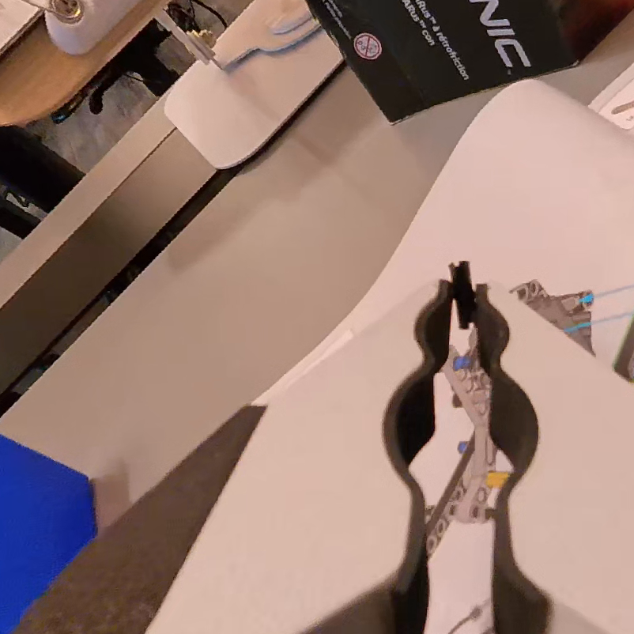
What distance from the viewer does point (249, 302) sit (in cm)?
29.3

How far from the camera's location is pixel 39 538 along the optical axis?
0.250m

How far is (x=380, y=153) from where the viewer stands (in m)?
0.286

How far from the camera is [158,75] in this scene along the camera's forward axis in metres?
2.374

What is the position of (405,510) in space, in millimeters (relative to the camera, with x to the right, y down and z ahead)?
(12, 24, 77)

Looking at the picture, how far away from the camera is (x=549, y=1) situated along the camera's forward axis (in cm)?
21.5

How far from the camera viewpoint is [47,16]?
0.276m

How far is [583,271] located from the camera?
0.149m

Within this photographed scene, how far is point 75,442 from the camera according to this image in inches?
12.86

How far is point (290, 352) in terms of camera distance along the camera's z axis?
0.255 meters
